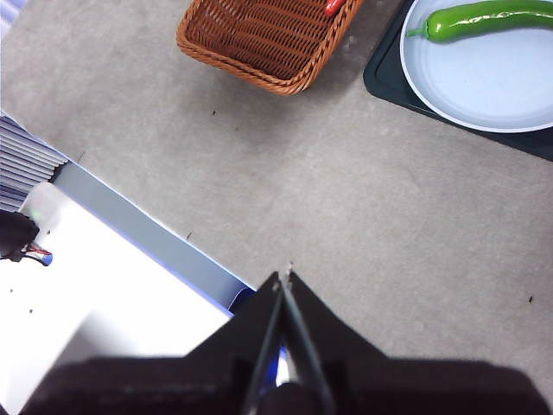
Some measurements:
Range to the point at (x=373, y=177)?
=> 401 millimetres.
Does the point at (x=425, y=185) appear closer to the camera than the point at (x=134, y=306) in this picture? True or false?
=> True.
Tell me the distance between the camera and the point at (x=467, y=258).
=> 353 millimetres.
How far does the camera sit from the point at (x=352, y=36)?
=> 451 millimetres.
please estimate depth for the point at (x=222, y=209)
=> 451 millimetres.
